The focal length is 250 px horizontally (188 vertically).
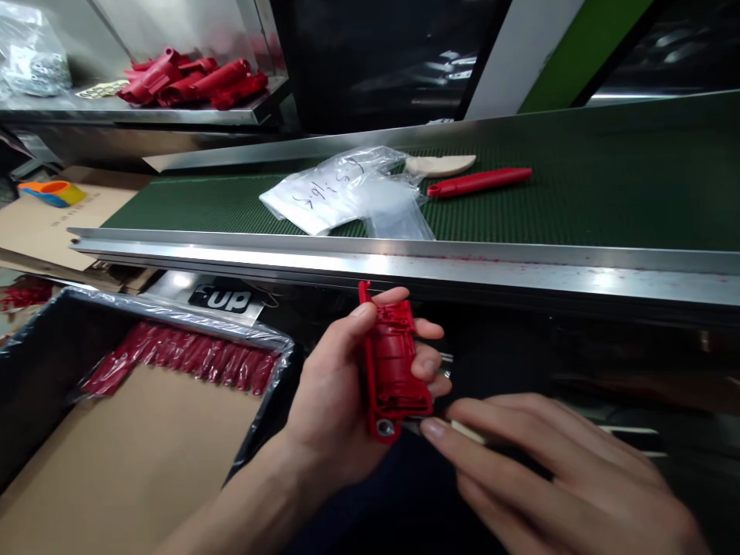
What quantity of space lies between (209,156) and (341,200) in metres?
0.445

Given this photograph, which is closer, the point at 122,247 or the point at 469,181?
the point at 469,181

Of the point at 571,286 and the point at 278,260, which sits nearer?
the point at 571,286

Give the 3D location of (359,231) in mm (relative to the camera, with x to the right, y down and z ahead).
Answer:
(-16, -86, 348)

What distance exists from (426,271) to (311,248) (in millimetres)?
158

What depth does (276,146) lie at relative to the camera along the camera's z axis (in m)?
0.507

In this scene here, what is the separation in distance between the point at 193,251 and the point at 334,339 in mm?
361

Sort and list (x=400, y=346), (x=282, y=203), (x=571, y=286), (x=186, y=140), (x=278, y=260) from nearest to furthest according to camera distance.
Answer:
(x=400, y=346)
(x=571, y=286)
(x=278, y=260)
(x=282, y=203)
(x=186, y=140)

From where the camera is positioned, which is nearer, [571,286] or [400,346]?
[400,346]

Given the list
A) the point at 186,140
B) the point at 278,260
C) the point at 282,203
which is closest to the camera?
the point at 278,260

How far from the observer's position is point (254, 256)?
34.4 cm

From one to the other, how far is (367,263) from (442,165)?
24.3cm

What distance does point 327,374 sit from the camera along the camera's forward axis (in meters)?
0.129

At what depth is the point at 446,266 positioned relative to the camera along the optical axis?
29.8 centimetres

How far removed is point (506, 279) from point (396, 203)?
0.200 meters

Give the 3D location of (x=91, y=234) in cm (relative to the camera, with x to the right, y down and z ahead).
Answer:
(-58.9, -12.3, 43.6)

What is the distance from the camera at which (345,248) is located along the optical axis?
0.325 metres

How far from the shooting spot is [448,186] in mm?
352

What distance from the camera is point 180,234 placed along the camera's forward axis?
0.392 metres

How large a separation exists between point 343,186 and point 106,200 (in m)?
0.825

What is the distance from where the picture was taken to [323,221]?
356mm

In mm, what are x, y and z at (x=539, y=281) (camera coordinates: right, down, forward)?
(167, 5, 277)

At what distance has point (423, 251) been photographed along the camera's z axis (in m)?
0.306
